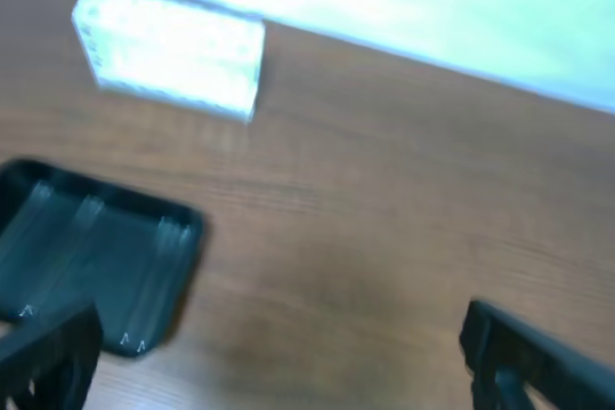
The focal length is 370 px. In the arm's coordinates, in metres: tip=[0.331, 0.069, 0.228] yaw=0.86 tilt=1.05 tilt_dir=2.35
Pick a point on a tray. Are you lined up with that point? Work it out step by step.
Tray: at (66, 262)
Going straight down, the gripper lands at: (237, 398)
Error right in the picture ≈ -0.160 m
Error up in the picture ≈ 0.101 m
Picture right, in the arm's axes = (cos(yaw), sin(yaw)) = (cos(0.86), sin(0.86)) = (0.652, 0.758)
Picture up, in the arm's axes = (-sin(yaw), cos(yaw)) = (-0.758, 0.652)
Move = error right * picture right + error up * picture up = -0.160 * (0.652, 0.758) + 0.101 * (-0.758, 0.652) = (-0.181, -0.055) m
New position = tip + move = (0.331, 0.069) + (-0.181, -0.055) = (0.150, 0.014) m
Distance to move = sqrt((-0.181)^2 + (-0.055)^2) = 0.189 m
Lined up (within 0.02 m)? 0.189 >= 0.02, so no
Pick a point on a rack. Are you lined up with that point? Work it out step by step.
Rack: at (169, 56)
Going straight down, the gripper lands at: (237, 398)
Error right in the picture ≈ -0.098 m
Error up in the picture ≈ 0.299 m
Picture right, in the arm's axes = (cos(yaw), sin(yaw)) = (cos(0.86), sin(0.86)) = (0.652, 0.758)
Picture up, in the arm's axes = (-sin(yaw), cos(yaw)) = (-0.758, 0.652)
Move = error right * picture right + error up * picture up = -0.098 * (0.652, 0.758) + 0.299 * (-0.758, 0.652) = (-0.291, 0.121) m
New position = tip + move = (0.331, 0.069) + (-0.291, 0.121) = (0.040, 0.190) m
Distance to move = sqrt((-0.291)^2 + 0.121^2) = 0.315 m
Lined up (within 0.02 m)? 0.315 >= 0.02, so no
